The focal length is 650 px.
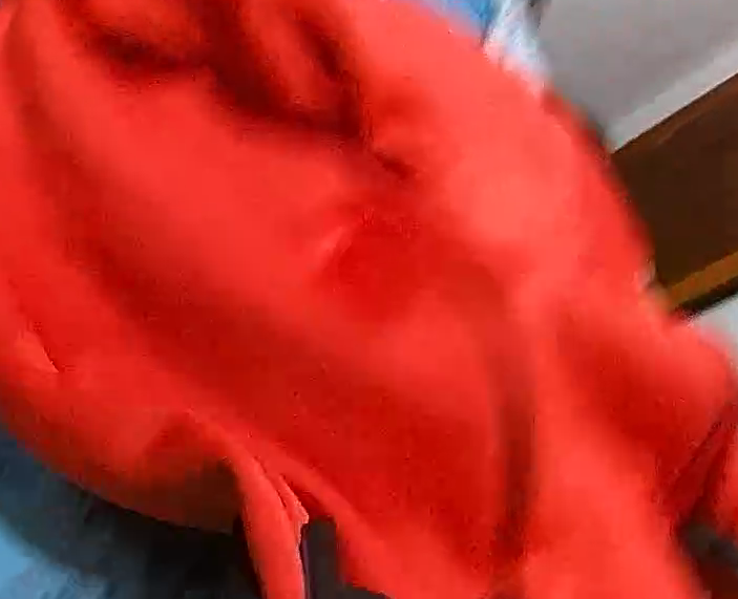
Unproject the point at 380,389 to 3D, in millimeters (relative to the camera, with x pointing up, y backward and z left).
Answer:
(-22, -156, -3)

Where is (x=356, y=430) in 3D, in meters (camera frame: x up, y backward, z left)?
(-0.032, -0.155, 0.003)

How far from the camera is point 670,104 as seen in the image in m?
2.097

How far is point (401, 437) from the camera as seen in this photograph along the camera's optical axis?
157 mm

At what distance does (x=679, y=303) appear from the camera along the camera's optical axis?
130.0 cm

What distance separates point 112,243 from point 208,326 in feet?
0.106

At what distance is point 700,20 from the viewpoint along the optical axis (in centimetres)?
178.7

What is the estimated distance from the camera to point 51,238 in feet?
0.495

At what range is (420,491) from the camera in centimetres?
15.9

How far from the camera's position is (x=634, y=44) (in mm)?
1904

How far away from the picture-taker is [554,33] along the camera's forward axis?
6.123 ft

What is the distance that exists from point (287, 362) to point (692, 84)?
93.01 inches

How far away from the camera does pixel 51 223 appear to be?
0.498ft

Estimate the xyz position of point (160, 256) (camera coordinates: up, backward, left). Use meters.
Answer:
(0.011, -0.151, 0.050)
